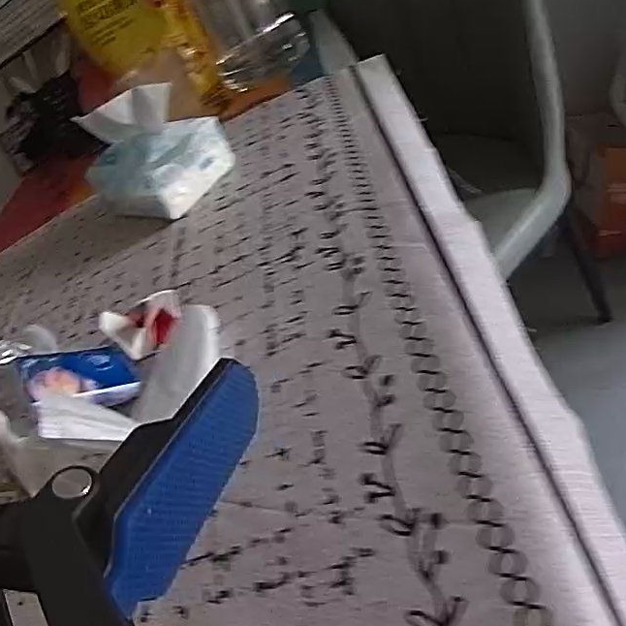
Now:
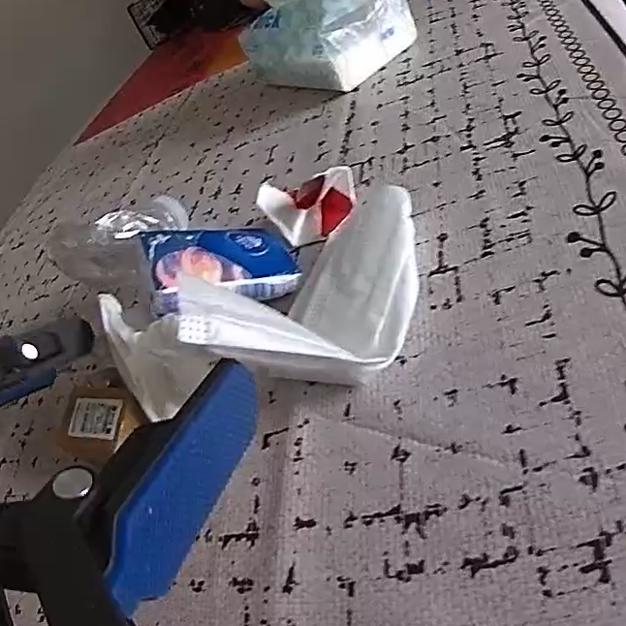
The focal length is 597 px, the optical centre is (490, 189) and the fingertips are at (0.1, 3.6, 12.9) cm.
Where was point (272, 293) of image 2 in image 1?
[117, 399]
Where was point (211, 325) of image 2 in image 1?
[71, 426]
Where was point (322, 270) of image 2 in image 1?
[151, 378]
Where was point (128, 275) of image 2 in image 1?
[13, 394]
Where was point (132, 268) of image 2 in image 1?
[14, 388]
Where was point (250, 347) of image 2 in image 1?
[92, 440]
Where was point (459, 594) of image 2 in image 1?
[253, 609]
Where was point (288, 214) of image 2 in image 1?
[129, 334]
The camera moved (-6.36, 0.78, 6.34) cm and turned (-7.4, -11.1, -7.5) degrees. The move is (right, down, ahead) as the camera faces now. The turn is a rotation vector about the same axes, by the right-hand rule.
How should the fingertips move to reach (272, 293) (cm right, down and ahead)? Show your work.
In image 1: (117, 399)
Lens distortion: too large to triangulate
Depth ≈ 26.4 cm
Right of the camera ≈ -10.2 cm
Down from the camera ≈ 4.9 cm
From the fingertips = (right, down, depth) − fingertips = (-10.2, 4.9, 26.4) − (0.1, 3.6, 12.9) = (-10.3, 1.3, 13.5) cm
Would closing now pinch that exact spot? no
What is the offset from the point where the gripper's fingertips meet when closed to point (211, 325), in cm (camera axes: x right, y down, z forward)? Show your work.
In image 1: (71, 426)
Lens distortion: too large to triangulate
Depth ≈ 17.5 cm
Right of the camera ≈ -9.0 cm
Down from the camera ≈ 4.4 cm
From the fingertips = (right, down, depth) − fingertips = (-9.0, 4.4, 17.5) − (0.1, 3.6, 12.9) = (-9.1, 0.8, 4.6) cm
Would closing now pinch that exact spot? no
